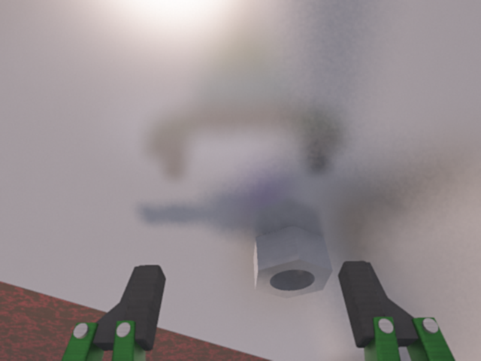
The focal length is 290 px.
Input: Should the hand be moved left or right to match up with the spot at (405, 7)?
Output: Right.
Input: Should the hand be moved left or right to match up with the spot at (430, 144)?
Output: Right.
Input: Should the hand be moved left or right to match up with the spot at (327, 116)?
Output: Right.
